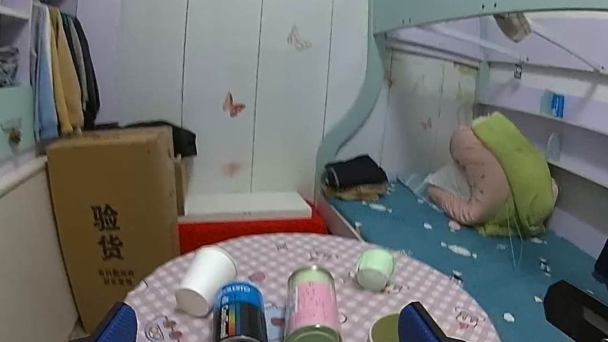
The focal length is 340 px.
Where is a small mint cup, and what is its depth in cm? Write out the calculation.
Position in the image: (375, 269)
Edge pixels: (368, 290), (380, 248)
Apparent size = sqrt((380 - 368)**2 + (290 - 248)**2) = 44 px
Physical size ~ 7.0 cm
Distance from the camera = focal length * physical size / apparent size = 340 * 7.0 / 44 = 54.1 cm
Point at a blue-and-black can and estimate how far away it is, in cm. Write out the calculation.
Position in the image: (240, 327)
Edge pixels: (211, 329), (267, 329)
Apparent size = 267 - 211 = 56 px
Physical size ~ 6.1 cm
Distance from the camera = focal length * physical size / apparent size = 340 * 6.1 / 56 = 37.0 cm
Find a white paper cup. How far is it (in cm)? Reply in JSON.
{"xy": [206, 280], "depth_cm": 45.5}
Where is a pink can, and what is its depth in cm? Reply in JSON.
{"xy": [312, 319], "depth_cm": 36.2}
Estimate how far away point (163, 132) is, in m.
1.215
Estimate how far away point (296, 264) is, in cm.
60.4
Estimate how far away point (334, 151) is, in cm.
192.3
